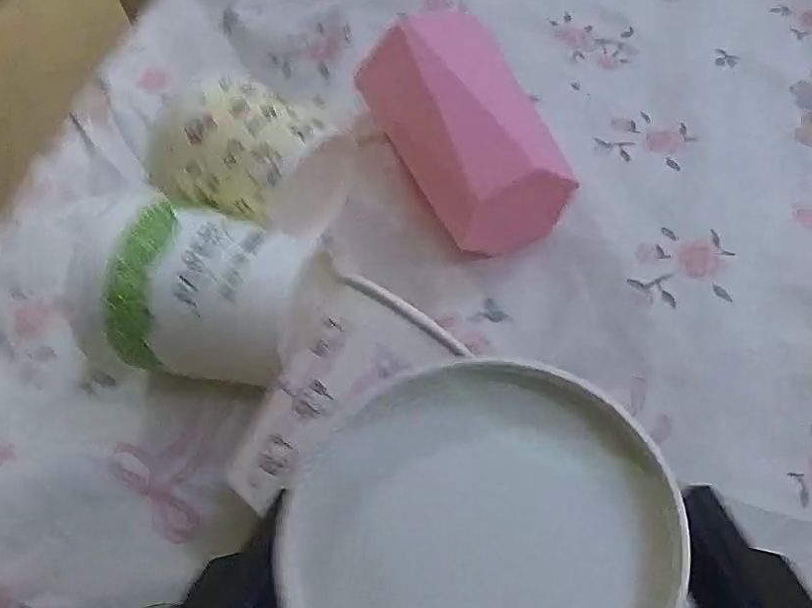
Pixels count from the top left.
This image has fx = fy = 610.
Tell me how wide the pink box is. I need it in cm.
around 5.6 cm
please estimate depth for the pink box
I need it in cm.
around 22.1 cm
